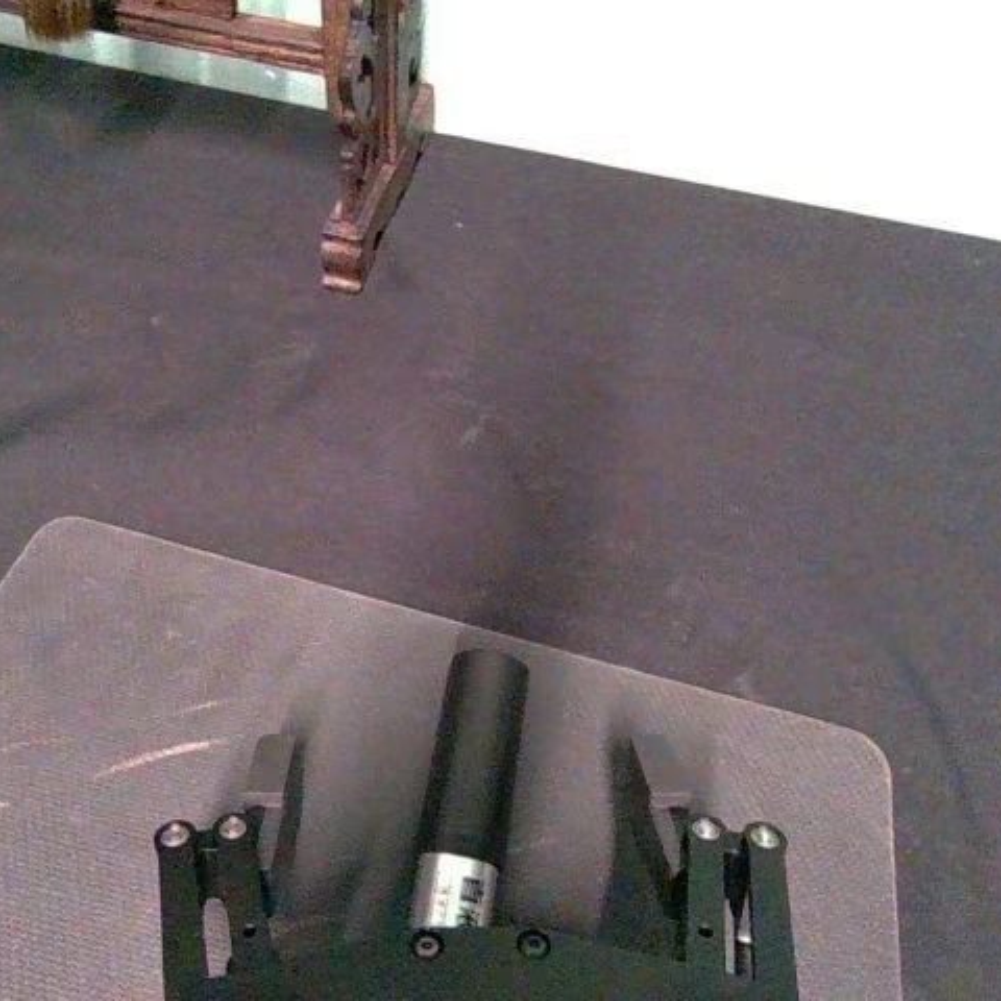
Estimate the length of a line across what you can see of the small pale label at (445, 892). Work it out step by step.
True size: about 1.6 cm
Edges: (416, 889), (491, 899)
Size in the image = sqrt((491 - 416)^2 + (899 - 889)^2) = 76 px
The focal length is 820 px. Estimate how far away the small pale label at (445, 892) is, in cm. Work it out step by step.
Depth = focal length * true size / size in the image = 820 * 1.6 / 76 = 17.3 cm
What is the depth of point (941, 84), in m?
0.265
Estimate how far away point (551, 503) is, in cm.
23.7
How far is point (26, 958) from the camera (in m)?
0.172
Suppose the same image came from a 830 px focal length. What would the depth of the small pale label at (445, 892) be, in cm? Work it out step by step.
Depth = focal length * true size / size in the image = 830 * 1.6 / 76 = 17.5 cm
